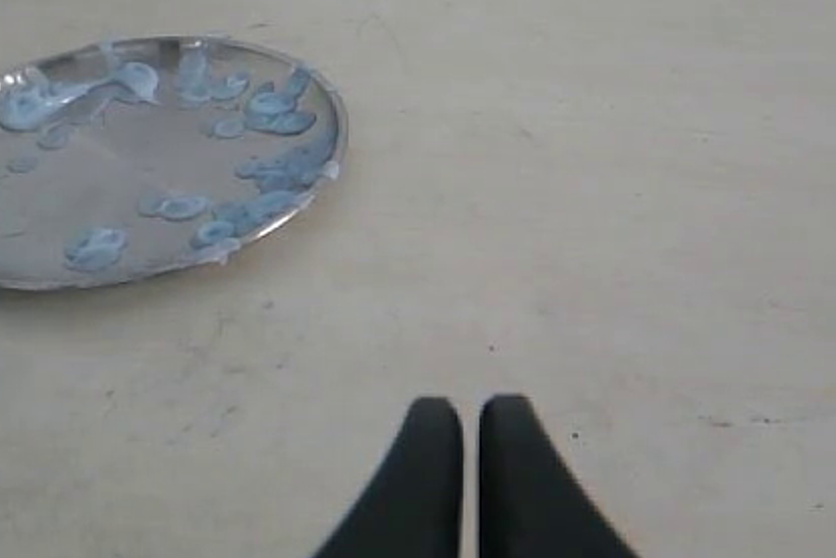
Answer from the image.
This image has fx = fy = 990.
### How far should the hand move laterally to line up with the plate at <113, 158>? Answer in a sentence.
The left-right offset of the plate at <113, 158> with respect to the end effector is 6.7 in to the left.

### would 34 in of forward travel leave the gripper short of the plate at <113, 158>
no

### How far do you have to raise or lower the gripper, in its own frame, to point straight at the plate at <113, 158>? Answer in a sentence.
The gripper's vertical error to the plate at <113, 158>, expressed in its own frame, is 2.9 in down.

